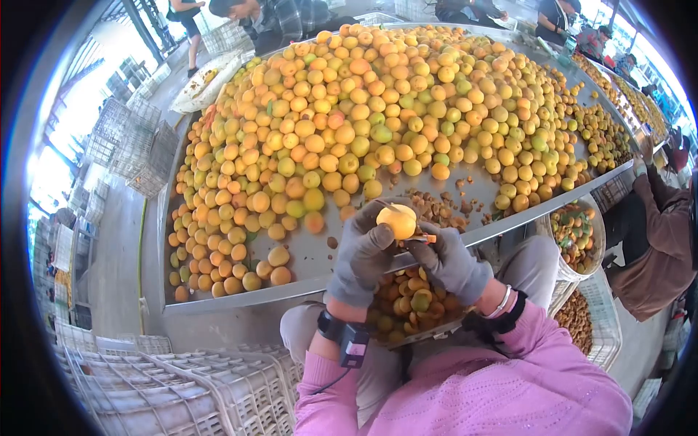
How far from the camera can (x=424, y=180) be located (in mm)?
511

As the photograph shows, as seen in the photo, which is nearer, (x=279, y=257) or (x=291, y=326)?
(x=291, y=326)

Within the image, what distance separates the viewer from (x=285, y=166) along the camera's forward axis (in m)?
0.47

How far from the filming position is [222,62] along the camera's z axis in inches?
28.25

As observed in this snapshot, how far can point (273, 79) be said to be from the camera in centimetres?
44.0

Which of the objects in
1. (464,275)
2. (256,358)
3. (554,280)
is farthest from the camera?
(256,358)

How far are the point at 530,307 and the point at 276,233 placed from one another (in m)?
0.50

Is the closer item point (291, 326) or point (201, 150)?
point (291, 326)

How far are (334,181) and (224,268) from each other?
0.32 metres

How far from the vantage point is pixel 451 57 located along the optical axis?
0.41 meters

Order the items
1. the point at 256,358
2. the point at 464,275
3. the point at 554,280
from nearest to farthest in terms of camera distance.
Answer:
1. the point at 464,275
2. the point at 554,280
3. the point at 256,358

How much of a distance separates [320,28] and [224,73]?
578mm

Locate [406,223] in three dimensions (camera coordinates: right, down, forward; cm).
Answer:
(4.4, 0.4, 25.2)

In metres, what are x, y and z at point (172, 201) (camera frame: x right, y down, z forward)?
(-0.622, -0.060, 0.510)

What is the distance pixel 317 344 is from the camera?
0.29 m

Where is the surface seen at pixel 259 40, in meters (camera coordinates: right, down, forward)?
(-0.570, -0.951, 0.783)

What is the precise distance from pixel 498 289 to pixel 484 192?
0.29 meters

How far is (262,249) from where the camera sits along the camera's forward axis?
473mm

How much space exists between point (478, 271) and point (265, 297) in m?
0.38

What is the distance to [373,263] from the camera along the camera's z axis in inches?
11.07

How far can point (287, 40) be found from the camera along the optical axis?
0.77 meters

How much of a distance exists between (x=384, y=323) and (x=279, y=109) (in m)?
0.60

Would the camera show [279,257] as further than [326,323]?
Yes
